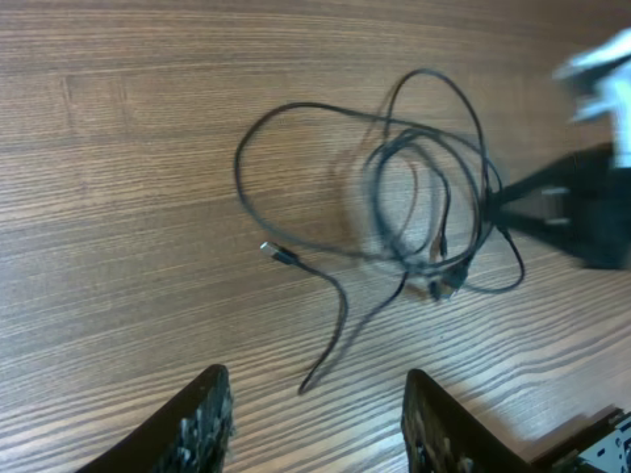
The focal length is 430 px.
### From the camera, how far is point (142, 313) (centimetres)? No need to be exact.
From the viewpoint of this photo, point (142, 313) is 32 cm away.

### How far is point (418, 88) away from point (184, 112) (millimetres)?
The direct distance between point (418, 88) and point (184, 112) works out to 238 mm.

